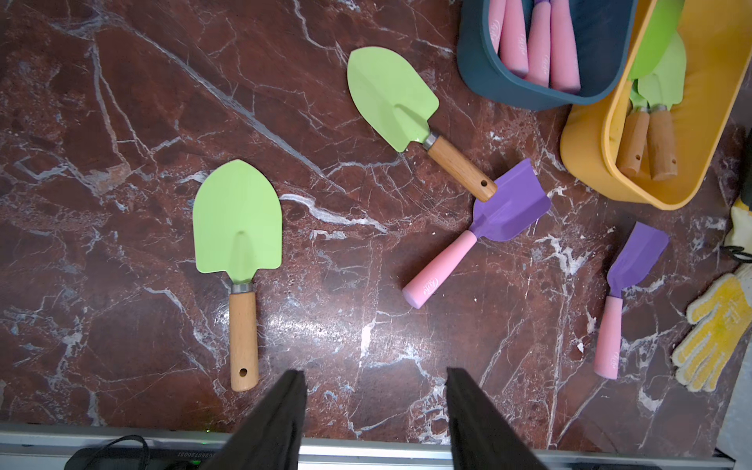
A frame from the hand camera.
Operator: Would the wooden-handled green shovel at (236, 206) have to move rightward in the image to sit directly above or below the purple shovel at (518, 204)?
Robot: yes
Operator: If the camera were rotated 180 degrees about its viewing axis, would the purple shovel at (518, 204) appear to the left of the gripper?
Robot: yes
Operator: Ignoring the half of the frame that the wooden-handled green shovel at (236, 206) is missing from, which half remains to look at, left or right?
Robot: left
